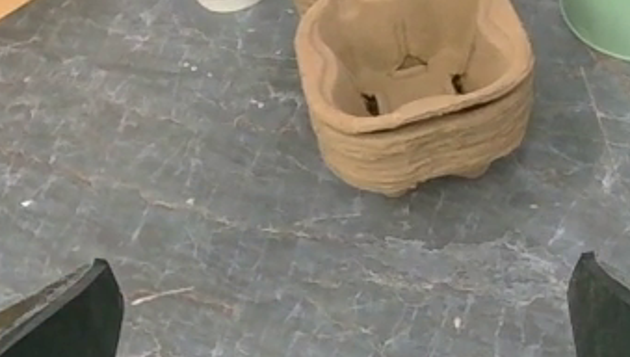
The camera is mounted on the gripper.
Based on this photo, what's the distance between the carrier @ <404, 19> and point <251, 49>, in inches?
about 5.4 inches

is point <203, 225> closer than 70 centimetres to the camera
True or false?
true

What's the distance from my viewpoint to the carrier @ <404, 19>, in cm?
about 41.2 centimetres

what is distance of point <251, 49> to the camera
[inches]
about 20.4 inches

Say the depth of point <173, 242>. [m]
about 0.447 metres

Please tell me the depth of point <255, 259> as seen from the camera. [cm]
about 42.9 centimetres

